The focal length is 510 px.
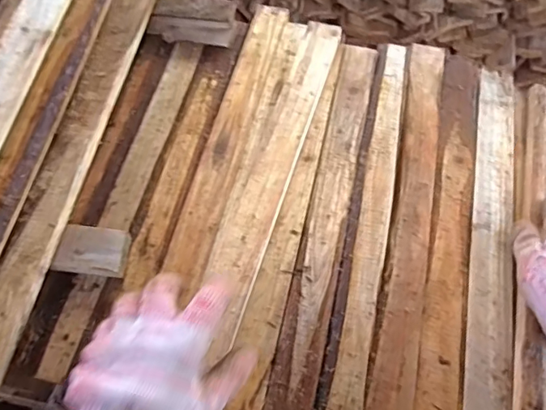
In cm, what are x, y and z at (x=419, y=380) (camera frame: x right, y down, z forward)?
(12.6, 15.1, 42.3)

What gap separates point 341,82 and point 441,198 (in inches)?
7.24

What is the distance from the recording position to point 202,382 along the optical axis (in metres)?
0.344

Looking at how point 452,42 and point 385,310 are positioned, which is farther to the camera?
point 452,42

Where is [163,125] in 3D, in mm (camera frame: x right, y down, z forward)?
(-121, -88, 572)

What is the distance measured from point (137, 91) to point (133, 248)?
0.204 metres

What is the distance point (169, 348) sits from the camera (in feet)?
1.096

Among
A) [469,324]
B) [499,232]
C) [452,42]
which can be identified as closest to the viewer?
[469,324]

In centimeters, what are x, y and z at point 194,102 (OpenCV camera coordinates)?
(-9.0, -11.6, 58.8)

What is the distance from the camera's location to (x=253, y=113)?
57.7 cm

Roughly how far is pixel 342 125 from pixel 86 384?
37.7cm

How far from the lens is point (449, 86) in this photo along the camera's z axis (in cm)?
60.1

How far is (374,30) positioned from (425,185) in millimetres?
1049

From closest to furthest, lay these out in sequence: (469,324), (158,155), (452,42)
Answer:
(469,324) → (158,155) → (452,42)

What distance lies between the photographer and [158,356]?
1.085 ft

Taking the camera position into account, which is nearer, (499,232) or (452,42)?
(499,232)

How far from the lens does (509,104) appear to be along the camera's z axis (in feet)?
1.937

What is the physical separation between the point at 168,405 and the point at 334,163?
12.35 inches

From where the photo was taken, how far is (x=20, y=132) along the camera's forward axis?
488mm

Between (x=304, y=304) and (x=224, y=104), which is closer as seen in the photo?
(x=304, y=304)

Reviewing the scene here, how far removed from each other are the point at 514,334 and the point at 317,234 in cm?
20.0

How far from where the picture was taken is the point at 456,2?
4.217 feet

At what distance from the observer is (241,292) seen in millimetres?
449
